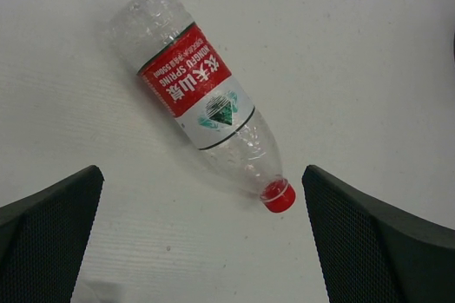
In a sideways sweep starting at the far right edge of the camera view, does the gripper line up with the cap at [279, 194] after or before its current spot?
before

Taking error as where the robot ended minus where it should be, in image x increasing rightward: if it should be at the bottle at [157, 37] but ended at the cap at [279, 194], is the error negative or positive?
positive

Does the left half of the photo contain more or less of the bottle at [157, 37] than the right half?
more

